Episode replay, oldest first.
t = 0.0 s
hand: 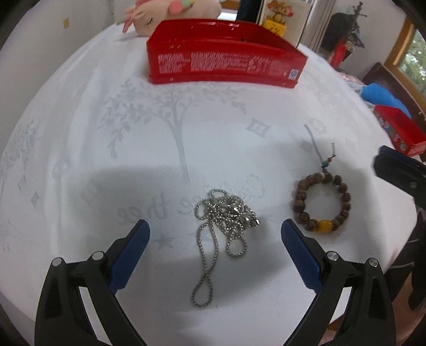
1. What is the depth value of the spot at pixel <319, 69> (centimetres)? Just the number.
35.5
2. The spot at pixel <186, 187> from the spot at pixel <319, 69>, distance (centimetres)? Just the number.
51.4
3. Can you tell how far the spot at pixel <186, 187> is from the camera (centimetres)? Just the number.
14.1
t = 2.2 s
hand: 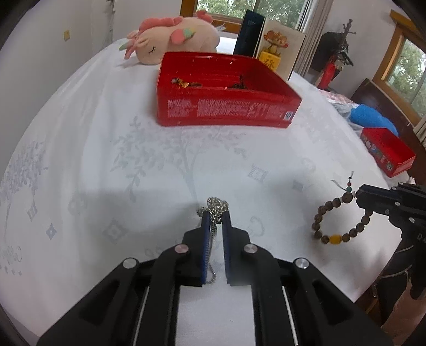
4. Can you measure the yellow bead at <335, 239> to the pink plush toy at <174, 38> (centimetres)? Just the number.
54.7
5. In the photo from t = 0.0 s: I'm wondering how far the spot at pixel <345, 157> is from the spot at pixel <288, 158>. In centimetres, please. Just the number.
10.7
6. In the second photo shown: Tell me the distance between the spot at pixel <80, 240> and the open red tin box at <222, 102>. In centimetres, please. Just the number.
26.4
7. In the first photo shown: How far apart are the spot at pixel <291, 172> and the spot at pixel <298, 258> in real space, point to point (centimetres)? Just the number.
9.8
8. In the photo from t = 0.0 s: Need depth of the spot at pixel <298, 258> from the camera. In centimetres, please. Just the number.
8.1
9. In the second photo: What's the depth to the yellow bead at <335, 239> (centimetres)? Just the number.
13.7
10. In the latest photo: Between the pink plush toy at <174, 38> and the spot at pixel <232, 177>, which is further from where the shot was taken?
pink plush toy at <174, 38>
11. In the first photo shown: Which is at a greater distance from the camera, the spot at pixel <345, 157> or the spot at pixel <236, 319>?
spot at pixel <345, 157>
